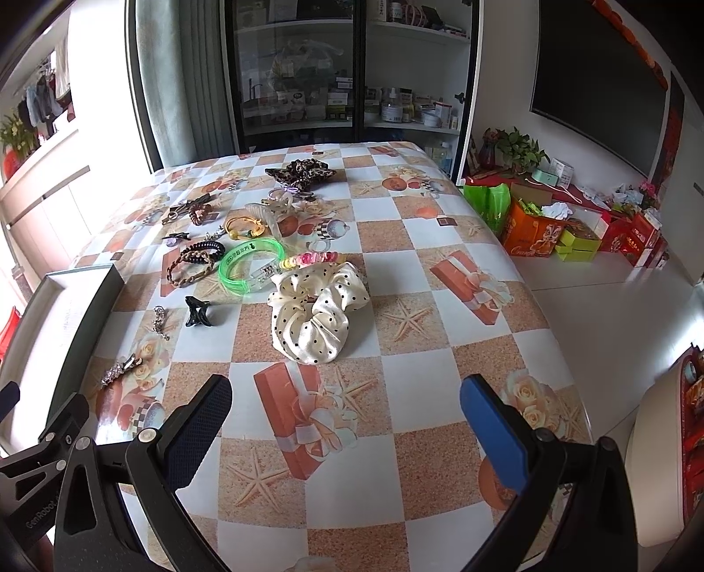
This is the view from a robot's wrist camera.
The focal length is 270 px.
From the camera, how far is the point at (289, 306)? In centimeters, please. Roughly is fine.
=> 22
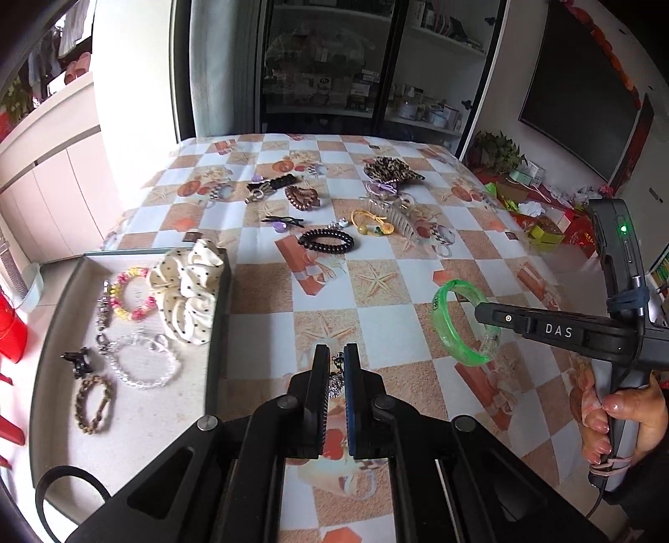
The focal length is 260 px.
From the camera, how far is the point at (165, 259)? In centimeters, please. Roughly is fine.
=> 20
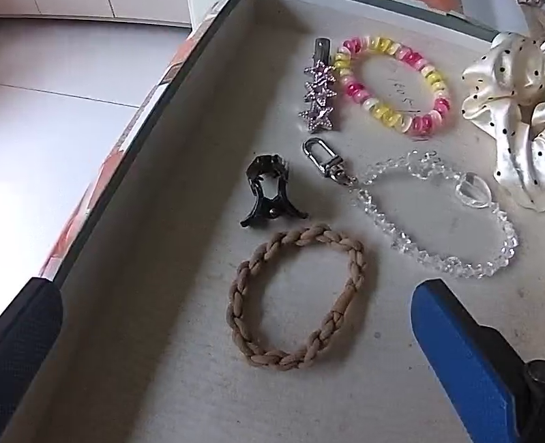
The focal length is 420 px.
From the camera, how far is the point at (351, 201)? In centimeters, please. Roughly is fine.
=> 18
